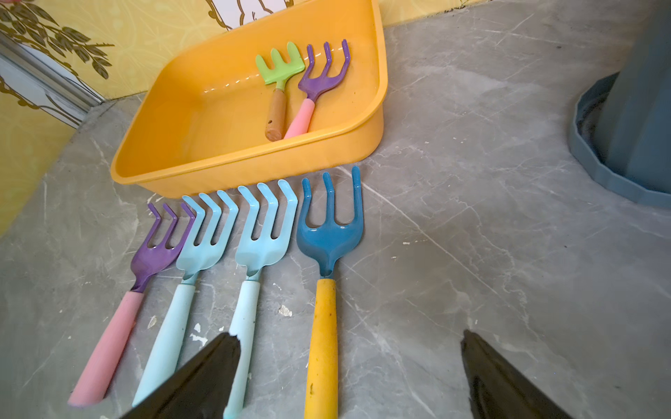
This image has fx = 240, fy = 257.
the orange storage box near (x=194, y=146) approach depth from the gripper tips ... 0.323 m
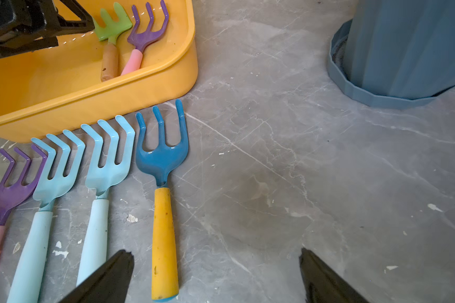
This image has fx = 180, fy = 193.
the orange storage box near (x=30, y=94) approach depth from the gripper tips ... 0.285 m
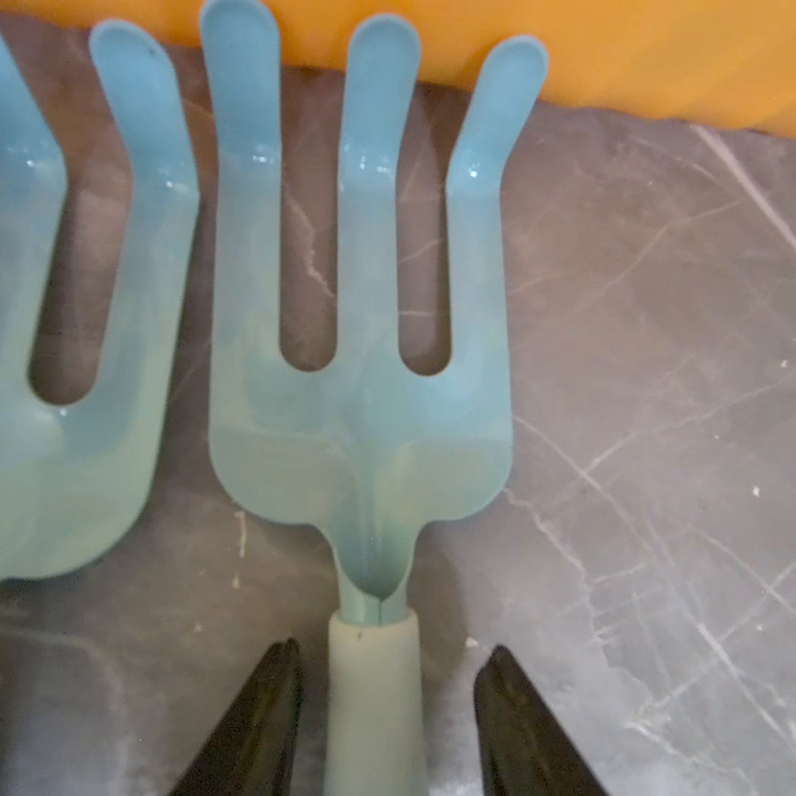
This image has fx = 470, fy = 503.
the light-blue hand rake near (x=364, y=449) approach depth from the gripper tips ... 0.022 m
